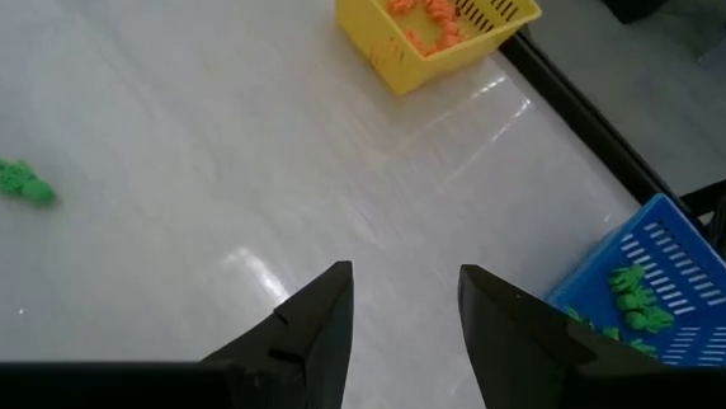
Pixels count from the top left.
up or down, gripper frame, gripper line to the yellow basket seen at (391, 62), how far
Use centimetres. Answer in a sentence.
From the hand camera's perspective, the yellow basket seen at (391, 62) is offset from the gripper centerline by 5.0 centimetres up.

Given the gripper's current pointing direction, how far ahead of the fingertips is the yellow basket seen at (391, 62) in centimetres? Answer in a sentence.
Measured along the approach axis, the fingertips are short of the yellow basket seen at (391, 62) by 24.1 centimetres.

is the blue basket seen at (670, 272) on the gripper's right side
Yes.

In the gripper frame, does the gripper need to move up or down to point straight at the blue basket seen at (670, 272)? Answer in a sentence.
In gripper coordinates, the vertical direction toward the blue basket seen at (670, 272) is down.

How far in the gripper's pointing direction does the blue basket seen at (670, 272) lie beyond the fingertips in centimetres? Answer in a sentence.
Measured along the approach axis, the fingertips are short of the blue basket seen at (670, 272) by 19.0 centimetres.

